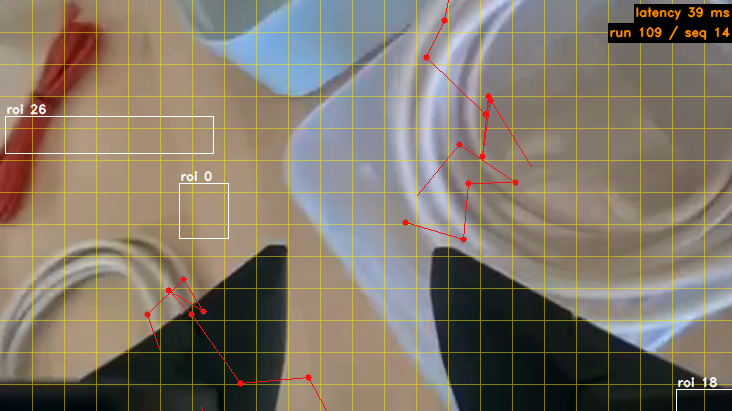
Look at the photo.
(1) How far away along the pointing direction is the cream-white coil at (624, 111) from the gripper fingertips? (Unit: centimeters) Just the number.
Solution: 15.4
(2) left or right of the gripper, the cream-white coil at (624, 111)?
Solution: right
